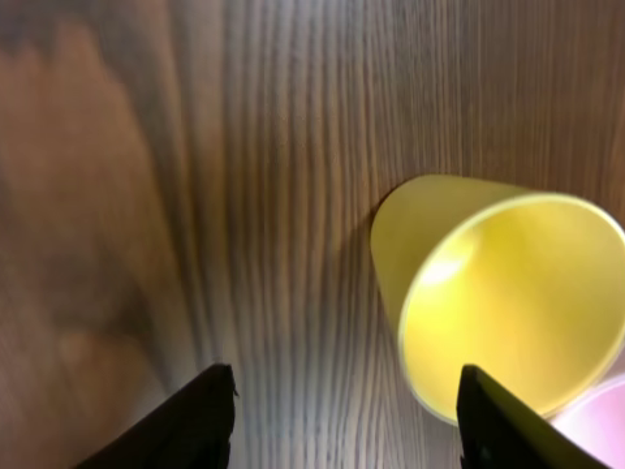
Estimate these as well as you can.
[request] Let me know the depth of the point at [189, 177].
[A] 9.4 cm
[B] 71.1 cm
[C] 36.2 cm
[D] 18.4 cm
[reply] D
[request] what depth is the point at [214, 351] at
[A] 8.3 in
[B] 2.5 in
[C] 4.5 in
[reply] A
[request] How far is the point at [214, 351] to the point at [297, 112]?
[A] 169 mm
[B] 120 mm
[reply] B
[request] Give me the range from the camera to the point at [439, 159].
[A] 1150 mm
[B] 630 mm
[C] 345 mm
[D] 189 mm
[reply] D
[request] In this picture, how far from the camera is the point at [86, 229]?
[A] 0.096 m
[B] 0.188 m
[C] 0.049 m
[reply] B
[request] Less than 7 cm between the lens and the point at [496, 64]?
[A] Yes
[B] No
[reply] B
